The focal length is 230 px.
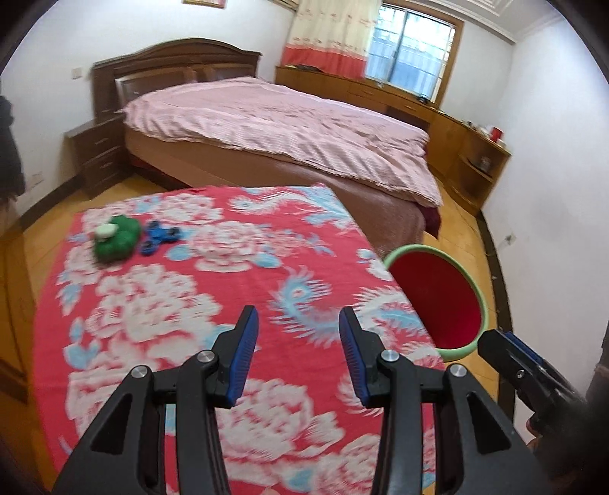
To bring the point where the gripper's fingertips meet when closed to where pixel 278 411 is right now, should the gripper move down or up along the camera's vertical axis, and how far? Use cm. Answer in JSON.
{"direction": "down", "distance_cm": 11.9}

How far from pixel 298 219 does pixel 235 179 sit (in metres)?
0.661

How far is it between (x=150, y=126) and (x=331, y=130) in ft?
3.485

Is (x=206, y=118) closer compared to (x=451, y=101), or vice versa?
(x=206, y=118)

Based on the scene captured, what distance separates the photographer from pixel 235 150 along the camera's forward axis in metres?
0.878

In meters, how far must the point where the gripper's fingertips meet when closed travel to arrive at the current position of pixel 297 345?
0.132

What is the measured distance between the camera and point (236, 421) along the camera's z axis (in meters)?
0.173

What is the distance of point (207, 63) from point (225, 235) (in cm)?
246.5

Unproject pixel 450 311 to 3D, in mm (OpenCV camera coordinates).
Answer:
(344, 138, 451)

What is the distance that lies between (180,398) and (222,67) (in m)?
2.806

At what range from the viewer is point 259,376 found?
0.212 meters

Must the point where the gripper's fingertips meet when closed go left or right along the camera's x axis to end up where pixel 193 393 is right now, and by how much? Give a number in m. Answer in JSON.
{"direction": "left", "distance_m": 0.034}

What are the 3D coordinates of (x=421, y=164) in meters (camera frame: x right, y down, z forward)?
(0.476, -0.346, 0.794)

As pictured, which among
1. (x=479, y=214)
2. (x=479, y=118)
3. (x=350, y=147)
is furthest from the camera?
(x=479, y=118)

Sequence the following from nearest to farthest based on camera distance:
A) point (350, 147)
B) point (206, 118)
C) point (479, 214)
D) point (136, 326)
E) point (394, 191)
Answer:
point (136, 326) → point (394, 191) → point (350, 147) → point (206, 118) → point (479, 214)

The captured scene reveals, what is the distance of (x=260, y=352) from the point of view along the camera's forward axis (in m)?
0.231

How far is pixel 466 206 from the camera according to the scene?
200.1cm

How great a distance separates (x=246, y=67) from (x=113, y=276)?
2.956 meters

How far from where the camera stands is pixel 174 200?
0.390 metres

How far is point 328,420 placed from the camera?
0.187 m

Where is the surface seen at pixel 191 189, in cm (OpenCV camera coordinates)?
(-21.8, -12.3, 41.5)

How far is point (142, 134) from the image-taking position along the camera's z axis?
3.459ft

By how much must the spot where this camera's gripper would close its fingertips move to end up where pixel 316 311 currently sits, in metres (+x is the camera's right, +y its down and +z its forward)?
(0.018, 0.038, 0.150)

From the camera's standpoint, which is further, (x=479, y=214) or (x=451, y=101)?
(x=451, y=101)

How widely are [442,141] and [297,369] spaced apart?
298.1 centimetres

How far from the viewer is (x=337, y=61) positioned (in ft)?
7.866

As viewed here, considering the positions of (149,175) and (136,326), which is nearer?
(136,326)
